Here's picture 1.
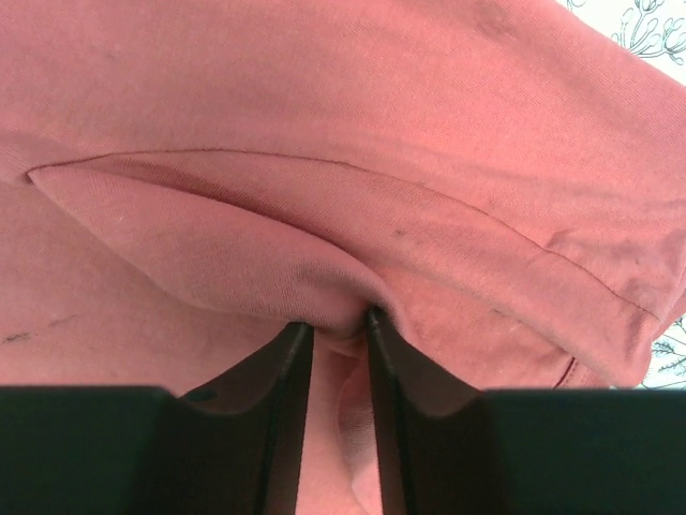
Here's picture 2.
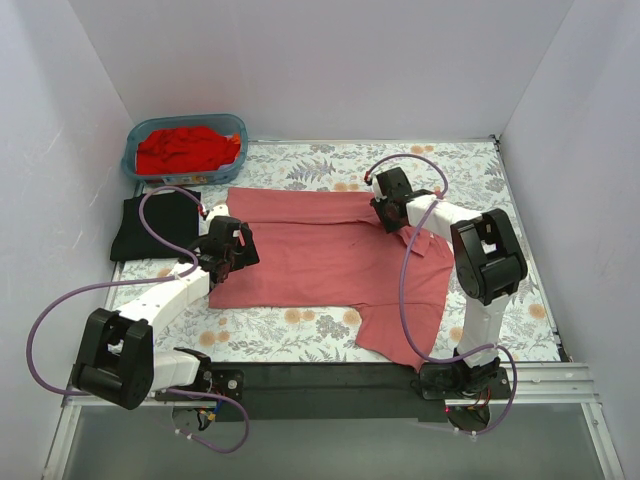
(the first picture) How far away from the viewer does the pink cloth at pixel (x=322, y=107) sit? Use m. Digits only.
0.130
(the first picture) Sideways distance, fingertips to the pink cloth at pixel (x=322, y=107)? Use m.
0.005 left
